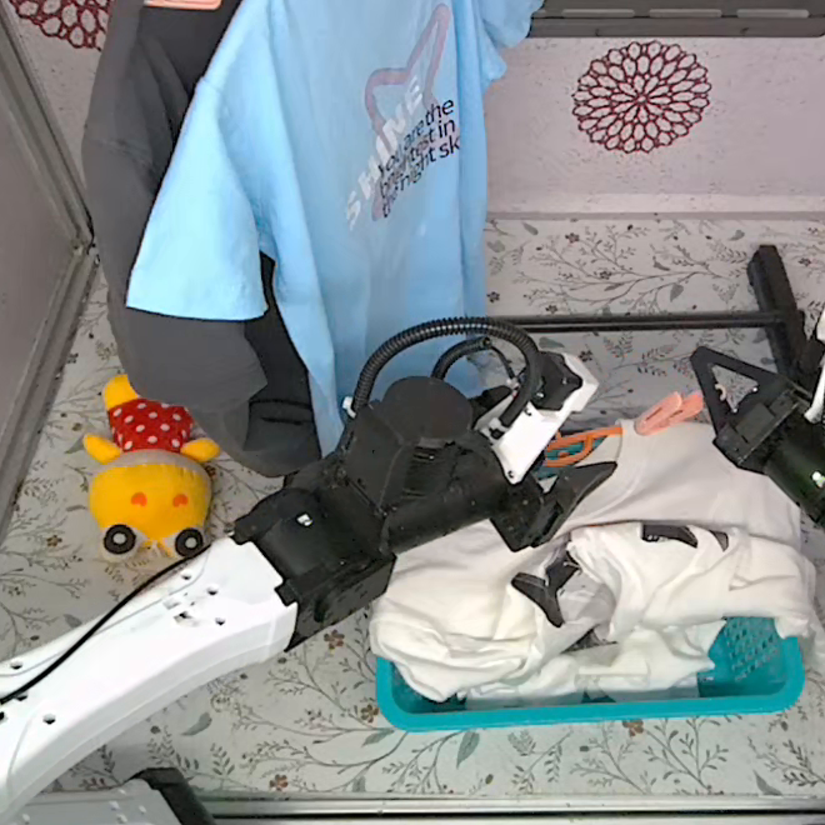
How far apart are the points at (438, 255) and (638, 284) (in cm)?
35.0
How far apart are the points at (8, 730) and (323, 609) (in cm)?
17.2
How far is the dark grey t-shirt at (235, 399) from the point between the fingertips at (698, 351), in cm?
36.7
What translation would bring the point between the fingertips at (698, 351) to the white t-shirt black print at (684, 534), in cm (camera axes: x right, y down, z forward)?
0.3, 15.9, 6.3
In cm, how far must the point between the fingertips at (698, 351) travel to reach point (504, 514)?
20.4
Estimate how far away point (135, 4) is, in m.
0.544
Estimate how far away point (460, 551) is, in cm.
82.1
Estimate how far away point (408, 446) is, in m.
0.550
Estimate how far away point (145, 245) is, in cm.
56.9
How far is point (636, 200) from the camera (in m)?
1.268
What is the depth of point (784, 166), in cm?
122.6
